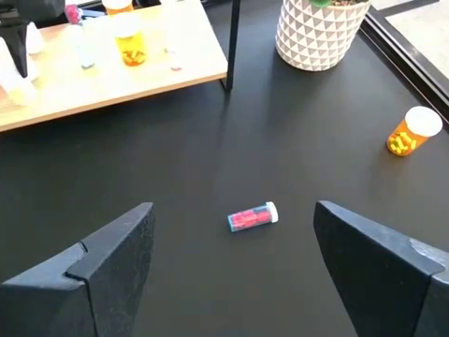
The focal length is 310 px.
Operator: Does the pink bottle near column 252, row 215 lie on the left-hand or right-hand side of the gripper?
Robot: Right
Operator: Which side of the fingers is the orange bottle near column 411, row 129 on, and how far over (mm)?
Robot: Right by 258 mm
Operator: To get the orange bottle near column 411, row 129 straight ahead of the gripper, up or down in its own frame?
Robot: Down
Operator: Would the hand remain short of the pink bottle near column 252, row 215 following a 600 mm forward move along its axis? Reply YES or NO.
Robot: NO
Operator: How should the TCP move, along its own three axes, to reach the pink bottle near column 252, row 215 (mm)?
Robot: Right by 40 mm, down by 143 mm, forward by 254 mm
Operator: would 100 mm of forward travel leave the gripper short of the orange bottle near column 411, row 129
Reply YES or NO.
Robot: YES
